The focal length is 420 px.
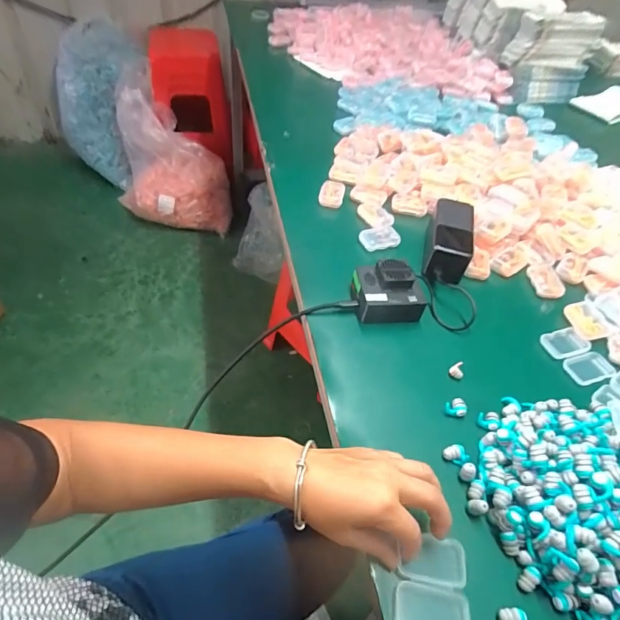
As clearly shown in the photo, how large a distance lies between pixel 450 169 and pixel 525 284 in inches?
9.28

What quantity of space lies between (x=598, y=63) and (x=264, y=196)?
110.5 cm

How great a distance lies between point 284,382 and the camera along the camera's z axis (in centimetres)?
129.2

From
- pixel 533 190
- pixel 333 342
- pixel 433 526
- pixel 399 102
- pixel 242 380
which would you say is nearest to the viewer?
pixel 433 526

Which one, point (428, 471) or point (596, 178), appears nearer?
point (428, 471)

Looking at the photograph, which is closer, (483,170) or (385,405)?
(385,405)

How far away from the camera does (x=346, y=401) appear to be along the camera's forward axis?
44.4 centimetres

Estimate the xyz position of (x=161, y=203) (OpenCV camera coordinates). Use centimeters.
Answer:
(-60.0, -41.6, 171.1)

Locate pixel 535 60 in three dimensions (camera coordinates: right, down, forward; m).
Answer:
(0.485, -0.532, 0.999)

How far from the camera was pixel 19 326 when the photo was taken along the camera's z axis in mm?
1385

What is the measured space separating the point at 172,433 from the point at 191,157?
162.4 centimetres

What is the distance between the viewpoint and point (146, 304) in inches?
59.66

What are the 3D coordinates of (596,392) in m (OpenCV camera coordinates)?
(0.322, 0.097, 0.485)

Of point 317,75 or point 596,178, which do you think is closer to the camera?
point 596,178

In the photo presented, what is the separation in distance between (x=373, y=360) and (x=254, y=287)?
1.184 m

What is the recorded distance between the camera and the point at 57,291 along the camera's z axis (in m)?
1.485

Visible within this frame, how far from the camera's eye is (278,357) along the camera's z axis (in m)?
1.364

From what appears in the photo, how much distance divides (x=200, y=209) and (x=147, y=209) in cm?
21.0

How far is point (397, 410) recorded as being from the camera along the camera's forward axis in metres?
0.444

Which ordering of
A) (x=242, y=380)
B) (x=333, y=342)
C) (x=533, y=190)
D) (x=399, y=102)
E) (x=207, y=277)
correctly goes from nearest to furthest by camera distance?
(x=333, y=342) → (x=533, y=190) → (x=399, y=102) → (x=242, y=380) → (x=207, y=277)

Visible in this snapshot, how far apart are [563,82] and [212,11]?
50.42 inches

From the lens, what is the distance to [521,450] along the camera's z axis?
1.257 feet

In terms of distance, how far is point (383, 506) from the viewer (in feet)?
0.977
